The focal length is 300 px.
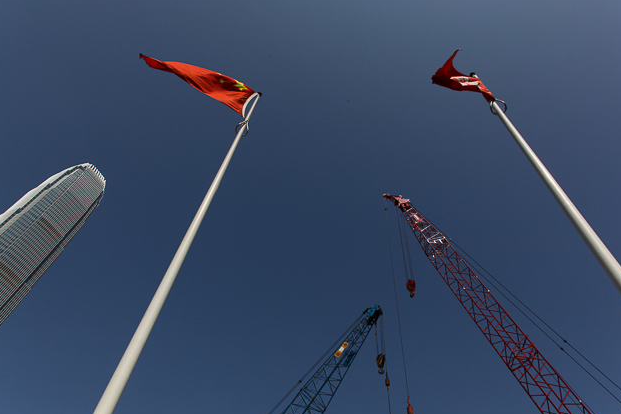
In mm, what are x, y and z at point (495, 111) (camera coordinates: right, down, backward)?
(7881, -4054, -12593)

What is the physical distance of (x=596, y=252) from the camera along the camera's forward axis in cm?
758

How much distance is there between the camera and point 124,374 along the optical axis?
234 inches

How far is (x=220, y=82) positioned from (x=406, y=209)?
4715 centimetres

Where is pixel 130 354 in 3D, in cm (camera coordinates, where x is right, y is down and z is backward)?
(-370, 304, -615)

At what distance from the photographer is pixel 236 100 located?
47.8 ft

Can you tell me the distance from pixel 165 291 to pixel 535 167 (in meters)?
11.9

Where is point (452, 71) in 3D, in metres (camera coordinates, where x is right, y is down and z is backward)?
(7.38, -7.02, -15.40)

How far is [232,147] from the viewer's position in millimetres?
11466

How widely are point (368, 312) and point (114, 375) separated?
230 ft

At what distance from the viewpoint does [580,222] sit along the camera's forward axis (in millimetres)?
8120

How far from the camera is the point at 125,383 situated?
593 cm

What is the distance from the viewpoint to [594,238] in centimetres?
771

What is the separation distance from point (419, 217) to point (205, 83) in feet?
156

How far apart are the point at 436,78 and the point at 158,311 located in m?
16.3

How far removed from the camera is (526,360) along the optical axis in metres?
39.4

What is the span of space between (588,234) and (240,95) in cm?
1448

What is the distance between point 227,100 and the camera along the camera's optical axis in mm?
14191
